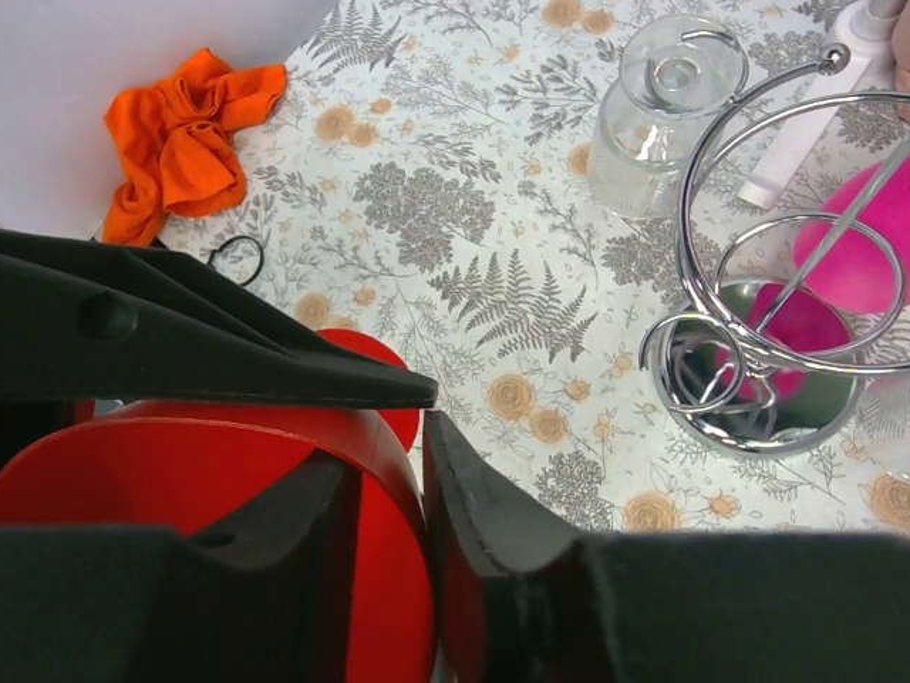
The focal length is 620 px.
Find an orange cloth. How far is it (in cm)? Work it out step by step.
Pixel: (175, 120)
Edges: (194, 214), (196, 54)
Apparent size = √((196 - 194)² + (214 - 54)²) = 160 px
Real size ≈ 17.4 cm
Depth = focal length · real size / apparent size = 620 · 17.4 / 160 = 67.4 cm
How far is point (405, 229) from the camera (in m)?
0.613
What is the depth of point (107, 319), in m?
0.103
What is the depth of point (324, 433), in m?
0.118
